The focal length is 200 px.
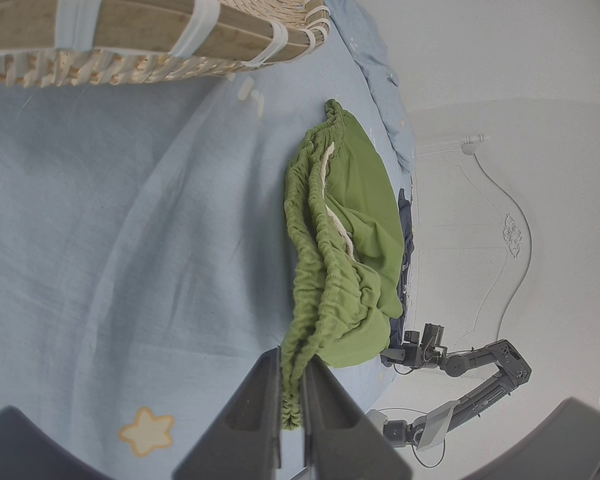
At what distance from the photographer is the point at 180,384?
0.090 meters

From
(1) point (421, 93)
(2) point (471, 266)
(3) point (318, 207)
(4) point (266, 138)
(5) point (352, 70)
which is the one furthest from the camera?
(1) point (421, 93)

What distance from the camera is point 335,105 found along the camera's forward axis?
0.805 feet

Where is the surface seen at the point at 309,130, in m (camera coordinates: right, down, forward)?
(0.011, -0.113, 0.197)

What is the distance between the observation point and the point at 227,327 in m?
0.122

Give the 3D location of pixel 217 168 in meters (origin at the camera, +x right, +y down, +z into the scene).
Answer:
(-0.053, -0.047, 0.121)

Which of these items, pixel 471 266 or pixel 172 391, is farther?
pixel 471 266

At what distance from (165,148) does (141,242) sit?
53mm

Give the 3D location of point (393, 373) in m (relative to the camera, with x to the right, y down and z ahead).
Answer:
(0.383, 0.537, 0.686)

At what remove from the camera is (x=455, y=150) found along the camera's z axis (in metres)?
1.067

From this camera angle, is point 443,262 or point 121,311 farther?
point 443,262

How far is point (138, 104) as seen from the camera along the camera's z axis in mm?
76

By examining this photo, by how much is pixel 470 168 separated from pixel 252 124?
4.554 ft

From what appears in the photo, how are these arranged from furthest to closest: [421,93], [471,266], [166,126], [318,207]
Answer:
[421,93]
[471,266]
[318,207]
[166,126]

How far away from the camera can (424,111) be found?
142.2 cm

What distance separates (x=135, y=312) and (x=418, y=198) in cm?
134.3

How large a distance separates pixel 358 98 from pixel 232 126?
413mm

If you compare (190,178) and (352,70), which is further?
(352,70)

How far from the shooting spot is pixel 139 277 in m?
0.081

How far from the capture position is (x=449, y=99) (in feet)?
4.119

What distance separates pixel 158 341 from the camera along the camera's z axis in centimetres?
8.5

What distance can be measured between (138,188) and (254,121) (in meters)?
0.105

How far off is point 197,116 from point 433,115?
6.391 feet
